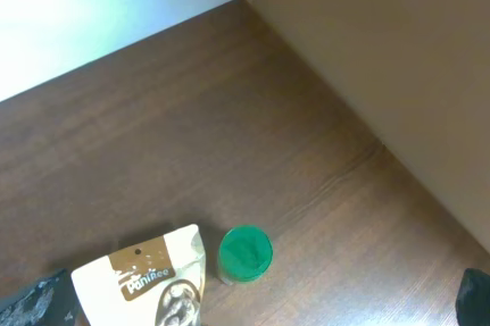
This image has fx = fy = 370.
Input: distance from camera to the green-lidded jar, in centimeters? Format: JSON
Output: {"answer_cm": 45}
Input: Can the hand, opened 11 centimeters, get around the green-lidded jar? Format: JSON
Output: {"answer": true}
